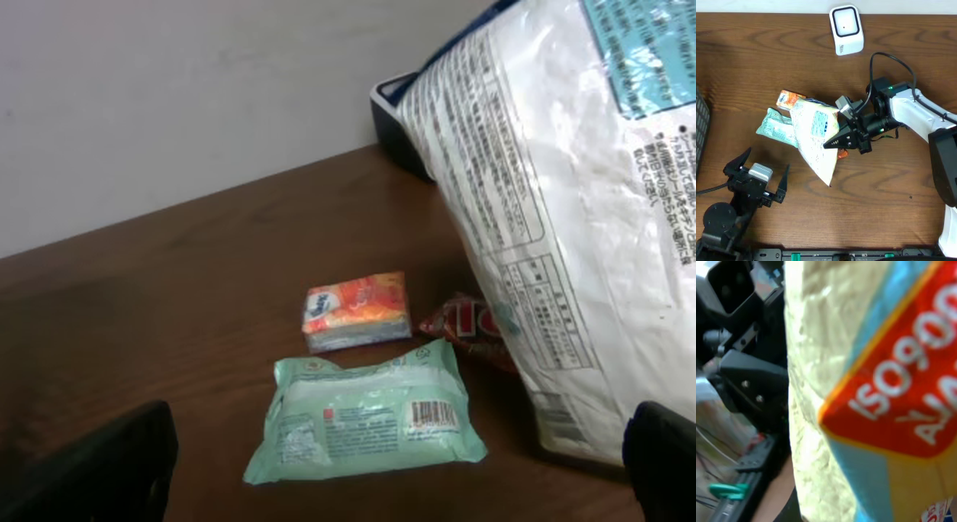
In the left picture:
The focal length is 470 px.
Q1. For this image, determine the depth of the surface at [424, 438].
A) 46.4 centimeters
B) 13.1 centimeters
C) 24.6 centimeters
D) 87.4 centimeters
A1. C)

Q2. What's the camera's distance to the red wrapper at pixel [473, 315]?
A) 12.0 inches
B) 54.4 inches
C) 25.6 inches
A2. A)

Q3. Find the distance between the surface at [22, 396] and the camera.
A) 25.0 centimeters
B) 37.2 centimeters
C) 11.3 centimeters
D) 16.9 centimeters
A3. B)

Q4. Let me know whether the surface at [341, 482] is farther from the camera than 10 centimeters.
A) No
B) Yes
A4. B)

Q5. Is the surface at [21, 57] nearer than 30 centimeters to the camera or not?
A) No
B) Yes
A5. A)

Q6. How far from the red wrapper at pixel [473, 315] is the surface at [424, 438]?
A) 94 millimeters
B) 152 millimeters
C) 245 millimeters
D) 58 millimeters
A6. A)

